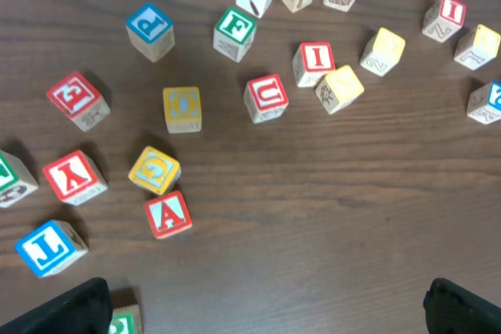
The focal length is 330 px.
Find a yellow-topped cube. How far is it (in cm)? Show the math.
Pixel: (155, 174)
Opposite edges: (136, 161), (174, 182)
Apparent span = √((174 − 136)² + (182 − 161)²) = 43 px
True span ≈ 3.4 cm
Distance from the camera = focal length × true span ÷ apparent span = 330 × 3.4 ÷ 43 = 26.1 cm
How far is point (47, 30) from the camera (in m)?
0.289
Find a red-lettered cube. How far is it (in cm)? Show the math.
Pixel: (74, 96)
Opposite edges: (66, 114), (92, 88)
Apparent span = √((92 − 66)² + (114 − 88)²) = 37 px
True span ≈ 2.9 cm
Distance from the camera = focal length × true span ÷ apparent span = 330 × 2.9 ÷ 37 = 25.9 cm
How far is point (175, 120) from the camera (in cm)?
26.8
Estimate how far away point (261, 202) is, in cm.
30.0
